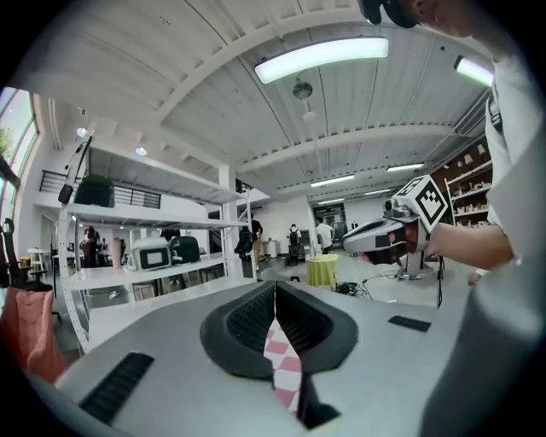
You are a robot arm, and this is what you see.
Query: Of the surface at (370, 293) and the surface at (306, 160), which one is farther from the camera?
Result: The surface at (306, 160).
Query: Of the surface at (361, 125) and the surface at (260, 179), which one is farther from the camera?
Result: The surface at (260, 179).
Query: Of the surface at (204, 123) and the surface at (384, 195), which one is farther from the camera?
Result: The surface at (384, 195).
Query: Give me the depth of the surface at (360, 114).
Result: 5.1 ft.
